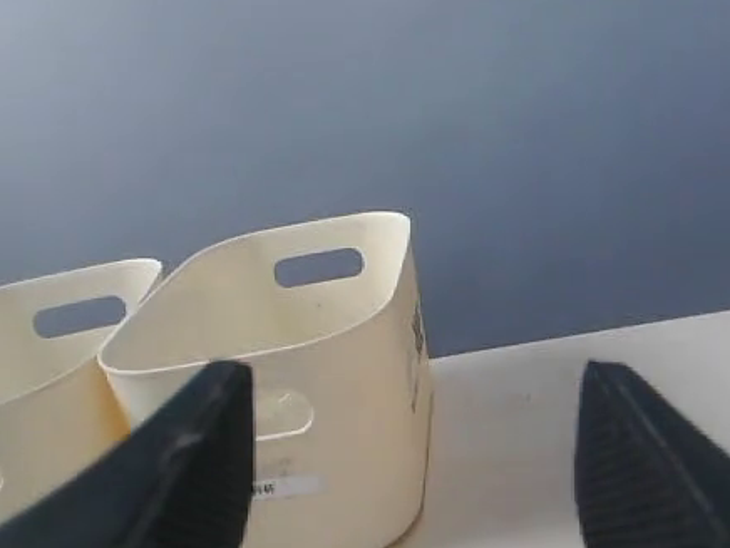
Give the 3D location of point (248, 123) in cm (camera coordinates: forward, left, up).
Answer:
(96.9, 13.7, 17.7)

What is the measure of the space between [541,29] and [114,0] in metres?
0.48

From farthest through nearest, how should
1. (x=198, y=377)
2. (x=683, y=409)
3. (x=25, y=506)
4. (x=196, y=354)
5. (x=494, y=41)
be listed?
(x=494, y=41) > (x=196, y=354) > (x=683, y=409) > (x=25, y=506) > (x=198, y=377)

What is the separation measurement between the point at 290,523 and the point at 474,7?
24.07 inches

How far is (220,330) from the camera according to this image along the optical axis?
25.93 inches

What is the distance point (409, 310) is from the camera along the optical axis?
56.2 centimetres

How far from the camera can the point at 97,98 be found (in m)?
0.98

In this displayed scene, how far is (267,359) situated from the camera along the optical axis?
43.8 cm

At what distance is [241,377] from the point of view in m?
0.11

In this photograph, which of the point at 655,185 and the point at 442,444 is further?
the point at 655,185

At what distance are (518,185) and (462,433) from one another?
43.3cm

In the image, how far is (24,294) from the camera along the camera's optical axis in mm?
695

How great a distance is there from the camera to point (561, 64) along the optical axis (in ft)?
2.94

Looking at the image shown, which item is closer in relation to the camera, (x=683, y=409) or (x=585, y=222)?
(x=683, y=409)

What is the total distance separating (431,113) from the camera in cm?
93.7

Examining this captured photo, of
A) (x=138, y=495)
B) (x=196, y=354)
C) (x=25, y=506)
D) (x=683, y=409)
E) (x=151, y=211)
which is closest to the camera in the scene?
(x=138, y=495)

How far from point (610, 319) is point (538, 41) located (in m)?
0.35

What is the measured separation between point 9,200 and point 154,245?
0.607 feet

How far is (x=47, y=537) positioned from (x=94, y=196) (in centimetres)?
100.7

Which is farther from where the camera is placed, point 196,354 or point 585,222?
point 585,222

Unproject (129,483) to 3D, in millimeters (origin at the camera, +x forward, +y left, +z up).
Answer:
(87, 23, -21)

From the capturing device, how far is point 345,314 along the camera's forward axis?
26.90 inches

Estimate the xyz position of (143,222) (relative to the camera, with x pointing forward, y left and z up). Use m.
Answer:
(1.034, 0.271, 0.065)
